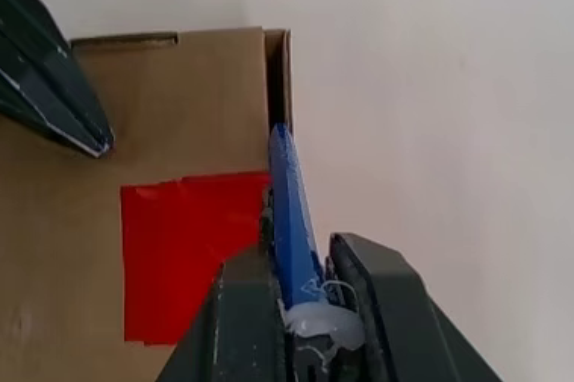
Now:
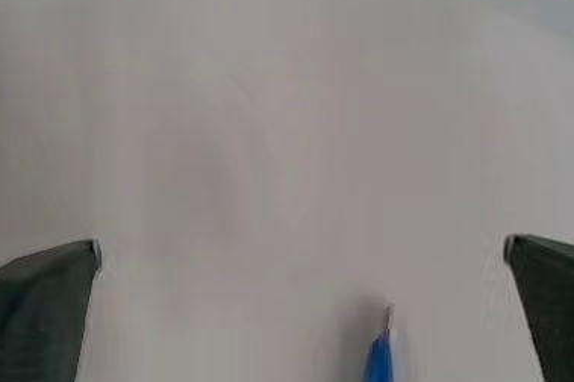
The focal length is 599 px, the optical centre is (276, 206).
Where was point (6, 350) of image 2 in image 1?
on the gripper
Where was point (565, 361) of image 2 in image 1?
on the gripper
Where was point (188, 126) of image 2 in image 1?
out of view
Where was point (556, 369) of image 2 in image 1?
on the gripper
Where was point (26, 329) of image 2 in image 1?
on the gripper
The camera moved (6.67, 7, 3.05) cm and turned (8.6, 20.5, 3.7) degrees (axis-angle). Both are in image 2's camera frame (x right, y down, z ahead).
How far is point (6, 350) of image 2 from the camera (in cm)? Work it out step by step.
Same point in image 1: it moves with the camera, so can't triangulate
Depth by eye ≈ 6.7 cm
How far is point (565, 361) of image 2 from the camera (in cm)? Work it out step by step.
Same point in image 1: it moves with the camera, so can't triangulate
Depth by eye ≈ 8.4 cm
